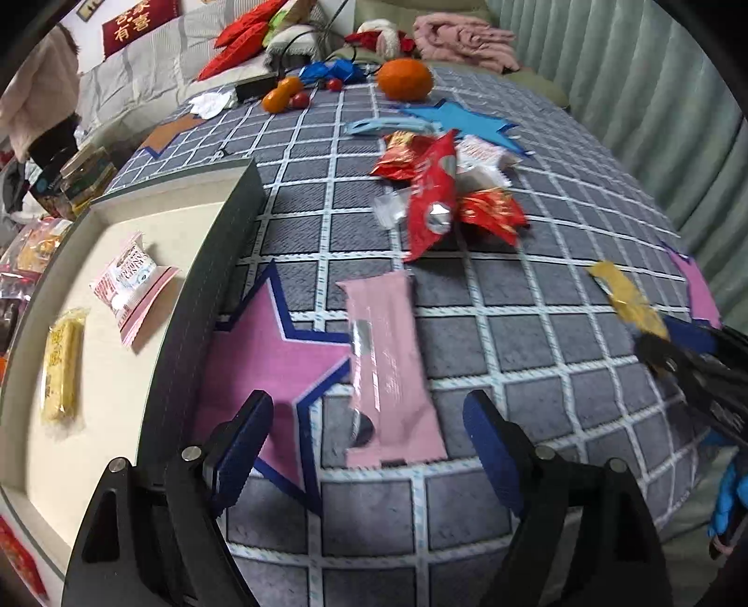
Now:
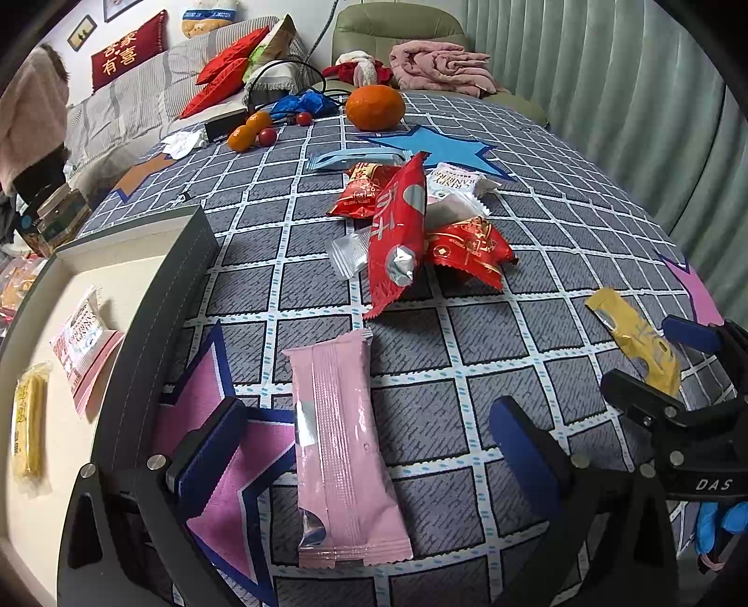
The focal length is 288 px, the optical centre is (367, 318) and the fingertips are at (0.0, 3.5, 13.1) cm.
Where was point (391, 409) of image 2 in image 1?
[426, 335]
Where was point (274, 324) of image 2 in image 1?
[325, 263]
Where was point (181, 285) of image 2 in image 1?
[237, 228]
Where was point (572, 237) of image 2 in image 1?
[581, 214]
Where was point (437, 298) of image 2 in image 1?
[463, 251]
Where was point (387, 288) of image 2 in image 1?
[425, 237]
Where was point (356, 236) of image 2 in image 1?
[397, 195]
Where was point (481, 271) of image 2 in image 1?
[500, 231]
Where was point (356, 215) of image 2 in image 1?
[394, 177]
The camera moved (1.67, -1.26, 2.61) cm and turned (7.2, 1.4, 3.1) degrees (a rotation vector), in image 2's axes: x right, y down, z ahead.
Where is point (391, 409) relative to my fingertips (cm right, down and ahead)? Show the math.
Match in image 1: (426, 335)
Lens distortion: too large to triangulate
Depth ≈ 11.1 cm
Right of the camera = (x − centre x) × depth / focal length = (391 − 367) × 11.1 / 288 = 0.9 cm
Down from the camera = (y − centre y) × depth / focal length = (409 − 318) × 11.1 / 288 = 3.5 cm
From the fingertips = (right, down, depth) − fingertips = (0.9, 3.5, 11.1) − (0.0, 3.5, 13.1) = (0.9, 0.0, -2.0) cm
Is that point where the fingertips would close? yes
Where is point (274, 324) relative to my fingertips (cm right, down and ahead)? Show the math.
Match in image 1: (325, 263)
Lens distortion: small
Corrected for the turn = (325, 263) rotated by (-7.2, -1.4, -3.1) degrees = (317, 302)
Shift in x = 317 − 274 = 43 px
Pixels from centre = 317 − 367 = -50 px
Depth = (focal length × move right − pixels from centre × move ahead) / shift = (288 × 1.67 − (-50) × 2.61) / 43 = (480.96 − (-130.5)) / 43 = 611.46 / 43 = 14.2 cm
Right of the camera ≈ -4.8 cm
Down from the camera ≈ 0.3 cm
From the fingertips = (right, down, depth) − fingertips = (-4.8, 0.3, 14.2) − (0.0, 3.5, 13.1) = (-4.8, -3.2, 1.1) cm
Is that point where the fingertips would close? no
